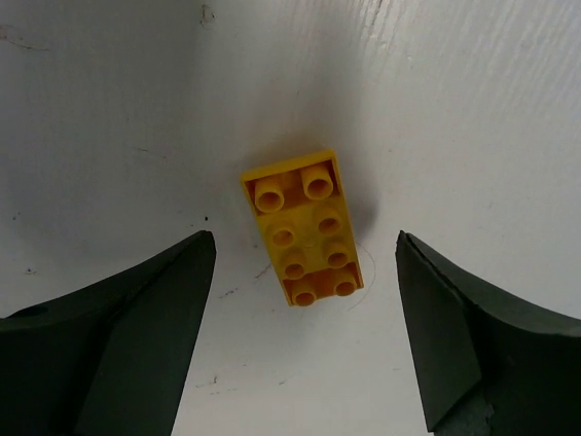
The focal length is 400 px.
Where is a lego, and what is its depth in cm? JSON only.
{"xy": [294, 194], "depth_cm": 13.3}
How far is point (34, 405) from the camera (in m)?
0.059
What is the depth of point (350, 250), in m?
0.148
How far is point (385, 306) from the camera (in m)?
0.199
